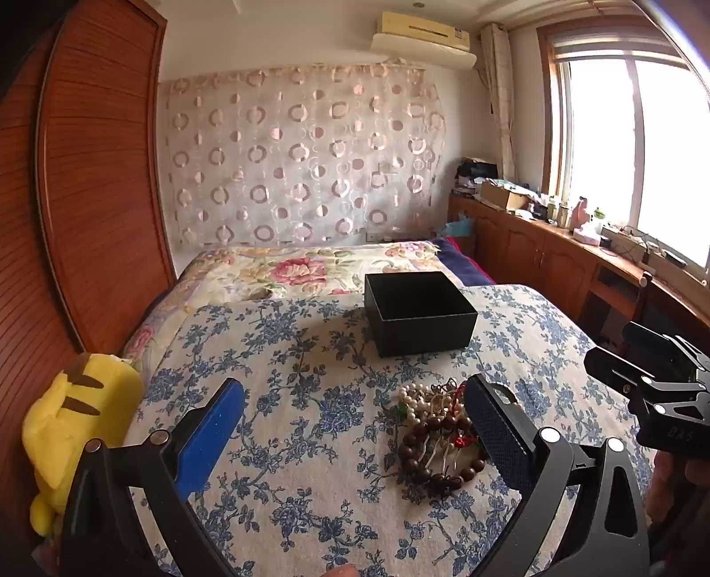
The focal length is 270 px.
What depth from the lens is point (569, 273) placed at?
3.674 feet

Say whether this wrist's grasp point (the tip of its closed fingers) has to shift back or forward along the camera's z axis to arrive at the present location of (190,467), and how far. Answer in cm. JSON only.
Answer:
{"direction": "back", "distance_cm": 7.3}

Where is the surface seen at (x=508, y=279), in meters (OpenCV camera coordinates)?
(1.039, -0.151, 1.635)

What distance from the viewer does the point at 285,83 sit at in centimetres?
151.4

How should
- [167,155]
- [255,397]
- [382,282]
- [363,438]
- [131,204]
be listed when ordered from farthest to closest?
1. [167,155]
2. [131,204]
3. [382,282]
4. [255,397]
5. [363,438]

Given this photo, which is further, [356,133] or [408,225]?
[408,225]

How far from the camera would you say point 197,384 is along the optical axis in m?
0.28

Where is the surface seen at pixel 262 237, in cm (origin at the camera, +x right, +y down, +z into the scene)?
(-74.5, -52.5, 209.4)

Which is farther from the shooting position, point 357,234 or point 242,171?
point 357,234

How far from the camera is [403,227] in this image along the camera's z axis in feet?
7.41

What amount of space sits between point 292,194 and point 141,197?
127.2 cm

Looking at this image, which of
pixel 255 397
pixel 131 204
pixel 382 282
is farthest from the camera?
pixel 131 204

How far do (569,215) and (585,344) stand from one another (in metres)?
1.49

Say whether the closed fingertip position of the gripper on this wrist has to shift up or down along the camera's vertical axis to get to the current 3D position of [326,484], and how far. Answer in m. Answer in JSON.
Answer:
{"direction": "down", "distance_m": 0.120}

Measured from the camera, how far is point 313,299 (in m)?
0.46

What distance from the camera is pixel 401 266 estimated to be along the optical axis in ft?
4.35

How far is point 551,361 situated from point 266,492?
1.280 feet

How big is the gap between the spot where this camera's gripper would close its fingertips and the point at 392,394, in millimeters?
175

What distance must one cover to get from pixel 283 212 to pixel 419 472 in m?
2.12

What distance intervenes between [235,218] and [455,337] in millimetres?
2082

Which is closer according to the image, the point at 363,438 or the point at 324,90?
the point at 363,438

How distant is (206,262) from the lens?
4.095 feet

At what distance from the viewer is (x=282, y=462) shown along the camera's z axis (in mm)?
211

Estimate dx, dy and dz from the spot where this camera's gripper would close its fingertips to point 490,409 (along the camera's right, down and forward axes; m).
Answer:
(0.047, 0.002, -0.051)

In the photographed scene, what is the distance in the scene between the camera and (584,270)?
1.01 m

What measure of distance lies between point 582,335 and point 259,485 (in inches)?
20.78

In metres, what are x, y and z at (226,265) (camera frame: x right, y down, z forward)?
(-0.634, -0.184, 1.247)
